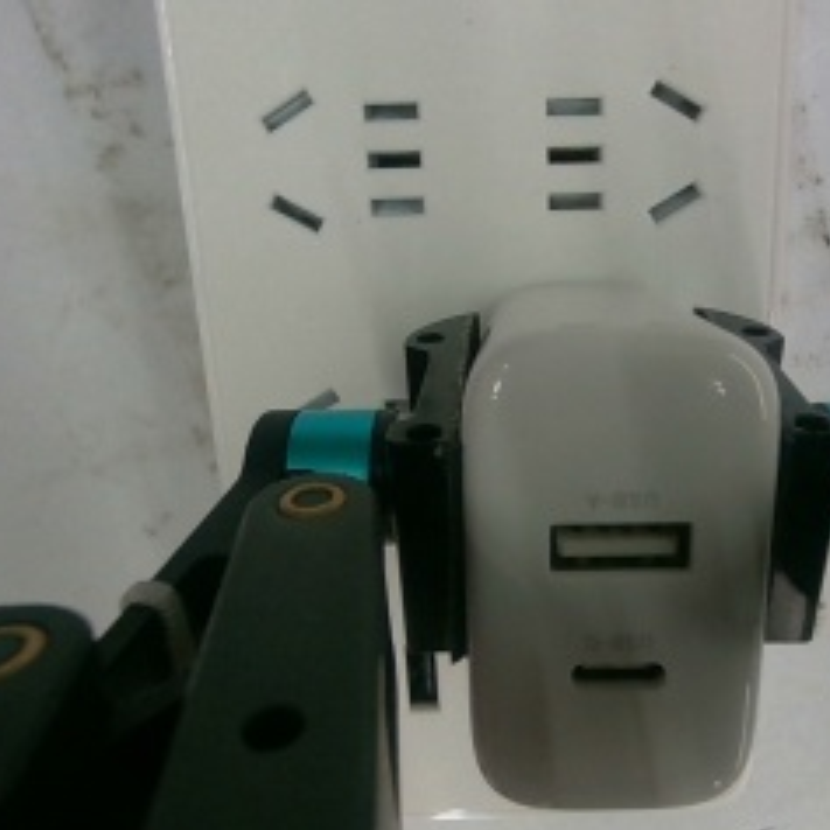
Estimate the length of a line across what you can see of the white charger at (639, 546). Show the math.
Real size: about 3.3 cm
Endpoints: (467, 546), (768, 546)
Apparent size = 768 - 467 = 301 px
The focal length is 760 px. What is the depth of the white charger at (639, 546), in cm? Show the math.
Depth = focal length * real size / apparent size = 760 * 3.3 / 301 = 8.3 cm
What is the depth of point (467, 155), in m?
0.106
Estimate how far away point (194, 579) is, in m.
0.076
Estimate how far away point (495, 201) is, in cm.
10.8
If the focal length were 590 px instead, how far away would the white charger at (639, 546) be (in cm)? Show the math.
Depth = focal length * real size / apparent size = 590 * 3.3 / 301 = 6.5 cm
